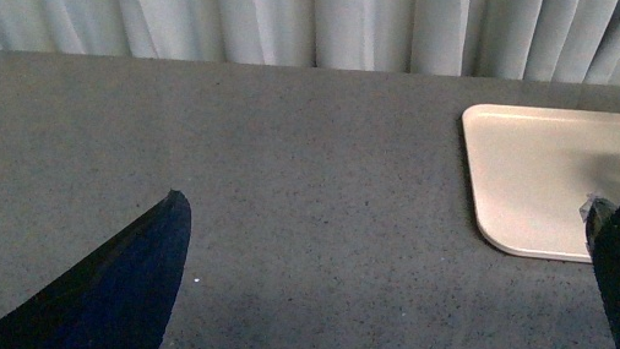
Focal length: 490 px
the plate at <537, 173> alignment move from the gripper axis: Right 189mm; down 232mm.
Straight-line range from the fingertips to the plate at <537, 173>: 433mm.
